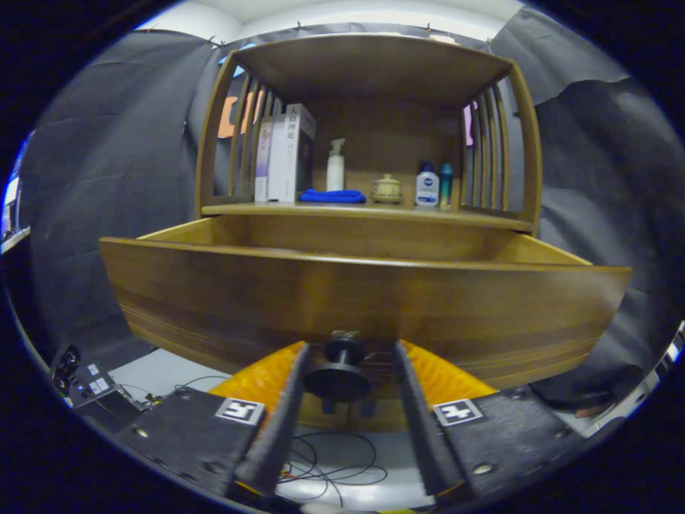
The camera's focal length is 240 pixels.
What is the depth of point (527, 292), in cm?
12.9
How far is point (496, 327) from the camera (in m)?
0.137
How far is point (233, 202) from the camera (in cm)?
44.0
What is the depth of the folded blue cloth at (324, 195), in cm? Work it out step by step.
Real span ≈ 14.6 cm
Opposite edges: (300, 195), (365, 197)
Apparent span = √((365 - 300)² + (197 - 195)²) = 65 px
Depth = focal length × real span / apparent span = 240 × 14.6 / 65 = 53.9 cm
